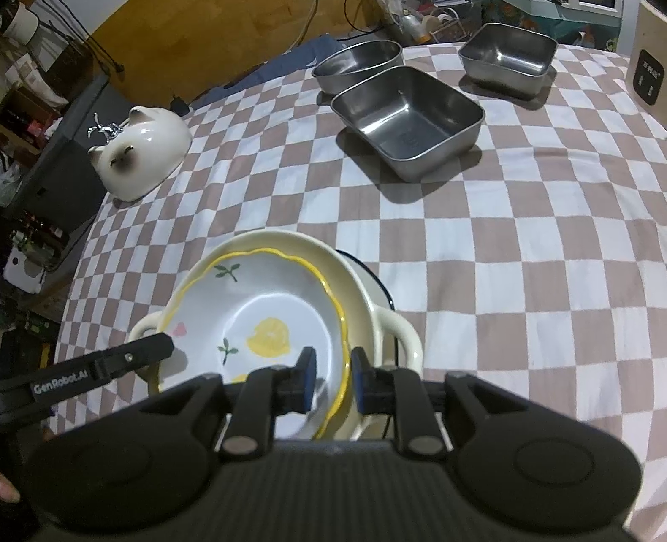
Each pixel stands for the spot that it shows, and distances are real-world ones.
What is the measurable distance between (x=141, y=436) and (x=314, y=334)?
0.154 meters

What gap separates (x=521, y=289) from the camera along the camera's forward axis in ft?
0.665

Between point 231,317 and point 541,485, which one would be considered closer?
point 541,485

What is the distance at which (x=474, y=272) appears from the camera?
0.221 meters

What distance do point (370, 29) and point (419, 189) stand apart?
967mm

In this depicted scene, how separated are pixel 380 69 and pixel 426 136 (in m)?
0.107

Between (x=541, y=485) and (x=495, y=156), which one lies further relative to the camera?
(x=495, y=156)

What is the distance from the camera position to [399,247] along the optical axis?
0.821ft

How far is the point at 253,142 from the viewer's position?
0.385m

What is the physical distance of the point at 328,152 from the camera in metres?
0.327

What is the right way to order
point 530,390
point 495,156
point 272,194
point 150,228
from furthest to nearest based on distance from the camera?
point 150,228 → point 272,194 → point 495,156 → point 530,390

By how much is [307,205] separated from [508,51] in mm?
360

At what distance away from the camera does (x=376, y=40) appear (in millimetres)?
333

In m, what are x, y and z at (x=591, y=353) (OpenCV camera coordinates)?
(0.186, 0.056, 0.163)

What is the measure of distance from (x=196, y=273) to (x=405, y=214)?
0.587ft

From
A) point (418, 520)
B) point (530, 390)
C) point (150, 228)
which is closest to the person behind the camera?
point (418, 520)

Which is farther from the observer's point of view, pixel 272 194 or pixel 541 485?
pixel 272 194

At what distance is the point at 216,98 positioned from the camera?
897 mm

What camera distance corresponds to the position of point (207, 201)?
0.365m

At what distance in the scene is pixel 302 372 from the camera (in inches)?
3.92

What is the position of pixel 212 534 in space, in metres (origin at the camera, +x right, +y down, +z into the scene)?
(-0.018, 0.038, 0.031)

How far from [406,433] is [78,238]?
1445 mm

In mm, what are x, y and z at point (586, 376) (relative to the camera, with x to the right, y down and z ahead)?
(179, 72, 158)
